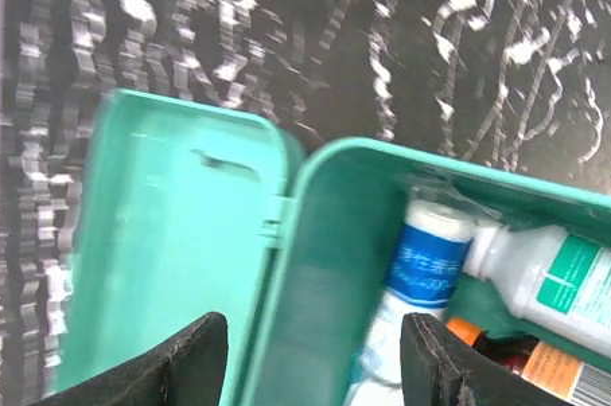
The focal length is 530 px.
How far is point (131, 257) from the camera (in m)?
0.317
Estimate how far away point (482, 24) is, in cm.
27.8
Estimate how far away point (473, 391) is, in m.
0.087
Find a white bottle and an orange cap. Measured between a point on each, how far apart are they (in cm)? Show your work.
White bottle: pixel (607, 301), depth ~ 21.3 cm
Orange cap: pixel (464, 324), depth ~ 25.7 cm
Gap across the image ~ 5.0 cm
Depth gap = 25.7 - 21.3 = 4.4 cm
Total distance = sqrt(gap across the image**2 + depth gap**2) = sqrt(5.0**2 + 4.4**2) = 6.7 cm
